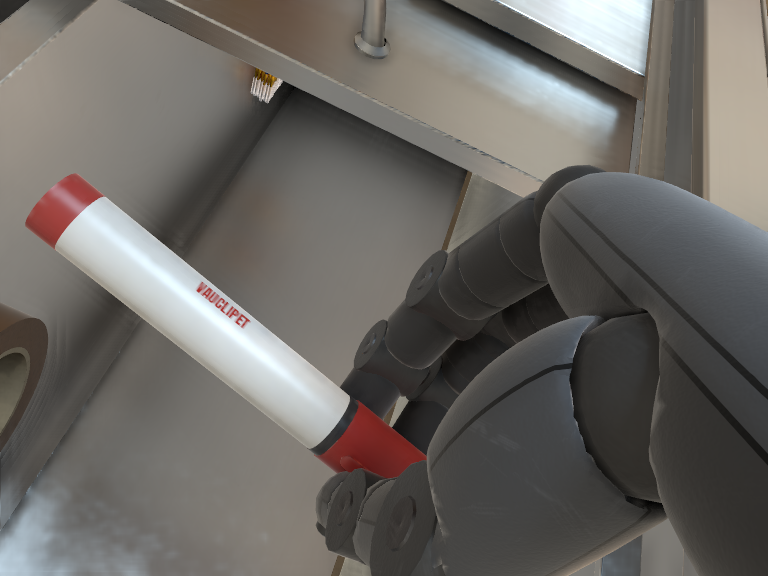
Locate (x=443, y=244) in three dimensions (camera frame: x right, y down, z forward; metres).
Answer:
(0.094, -0.069, 1.065)

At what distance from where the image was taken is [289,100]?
3.470 feet

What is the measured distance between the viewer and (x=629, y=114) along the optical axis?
41.3 cm

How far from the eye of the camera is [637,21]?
43.4cm

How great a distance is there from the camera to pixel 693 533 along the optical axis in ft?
0.223

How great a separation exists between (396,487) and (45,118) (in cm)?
33.5

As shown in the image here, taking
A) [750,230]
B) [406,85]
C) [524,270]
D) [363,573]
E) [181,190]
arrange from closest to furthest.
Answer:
[750,230]
[524,270]
[406,85]
[363,573]
[181,190]

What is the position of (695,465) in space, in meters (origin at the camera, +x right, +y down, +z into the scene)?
(0.032, 0.018, 0.068)

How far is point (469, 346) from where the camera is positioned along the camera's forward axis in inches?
7.23

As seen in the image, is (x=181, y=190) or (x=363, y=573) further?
(x=181, y=190)

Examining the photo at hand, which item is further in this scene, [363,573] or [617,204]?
[363,573]

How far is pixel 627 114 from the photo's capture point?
0.413 m

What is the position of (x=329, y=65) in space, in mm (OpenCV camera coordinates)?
(-28, -115, 348)

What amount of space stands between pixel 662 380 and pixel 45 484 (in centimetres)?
71.3

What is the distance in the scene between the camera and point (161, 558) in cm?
66.0

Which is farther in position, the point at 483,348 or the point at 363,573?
the point at 363,573

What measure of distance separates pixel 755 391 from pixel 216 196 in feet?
2.826

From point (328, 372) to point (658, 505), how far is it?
2.457 feet

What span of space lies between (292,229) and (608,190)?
2.725 ft

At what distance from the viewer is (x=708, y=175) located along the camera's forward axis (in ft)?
0.988

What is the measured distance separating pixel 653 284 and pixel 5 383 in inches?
15.11

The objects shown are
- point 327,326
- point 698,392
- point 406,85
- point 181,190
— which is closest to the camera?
point 698,392

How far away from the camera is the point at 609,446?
0.270ft
